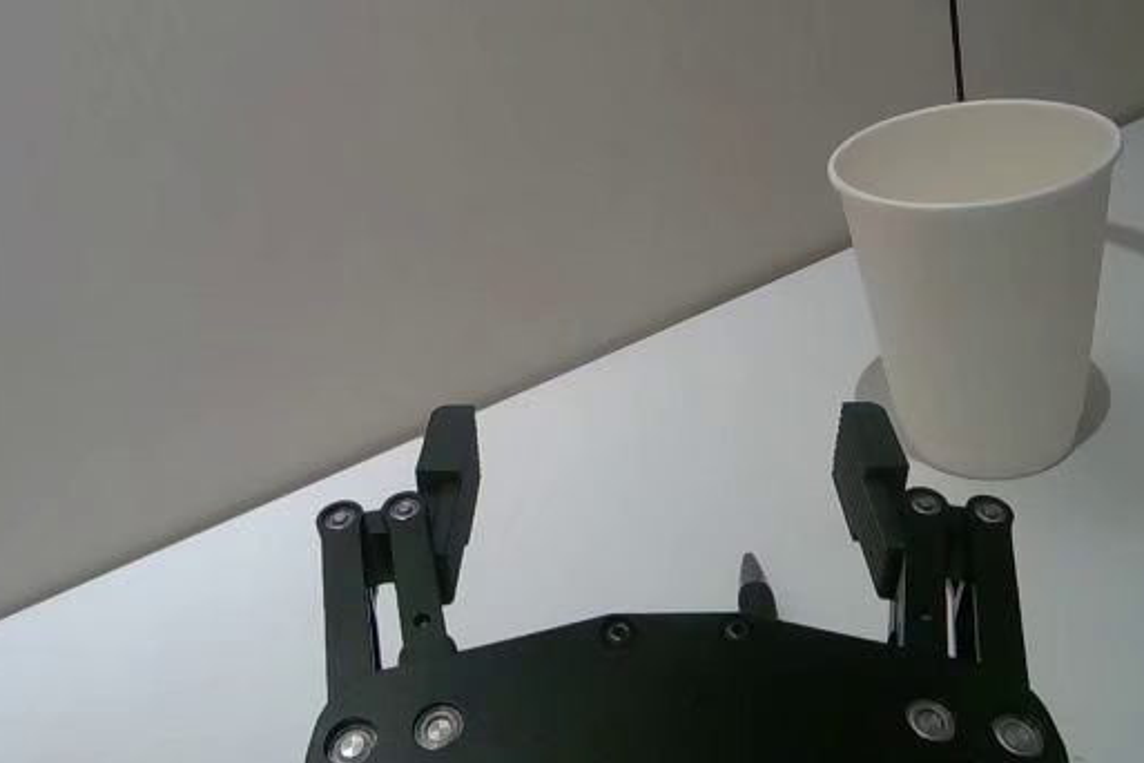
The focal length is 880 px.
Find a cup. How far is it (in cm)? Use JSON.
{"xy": [982, 282], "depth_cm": 25.9}
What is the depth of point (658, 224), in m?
0.440
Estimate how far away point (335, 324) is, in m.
0.390
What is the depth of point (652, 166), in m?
0.426
